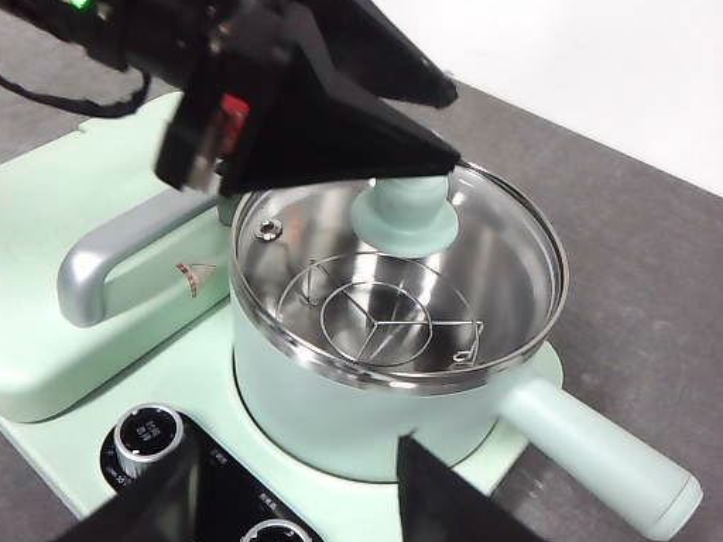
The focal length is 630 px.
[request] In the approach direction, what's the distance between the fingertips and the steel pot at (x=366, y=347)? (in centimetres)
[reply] Measured along the approach axis, the fingertips are short of the steel pot at (x=366, y=347) by 19.9 cm.
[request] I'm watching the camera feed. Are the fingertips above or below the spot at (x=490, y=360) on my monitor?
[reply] In the camera image, the fingertips are below the spot at (x=490, y=360).
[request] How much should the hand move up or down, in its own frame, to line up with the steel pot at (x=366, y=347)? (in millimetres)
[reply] The up/down move of the end effector in its own frame that lines it up with the steel pot at (x=366, y=347) is 68 mm down.
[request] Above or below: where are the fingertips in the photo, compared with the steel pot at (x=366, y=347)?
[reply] In the photo, the fingertips are below the steel pot at (x=366, y=347).
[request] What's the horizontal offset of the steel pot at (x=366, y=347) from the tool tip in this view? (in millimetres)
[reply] The horizontal offset in the image from the tool tip to the steel pot at (x=366, y=347) is 37 mm right.
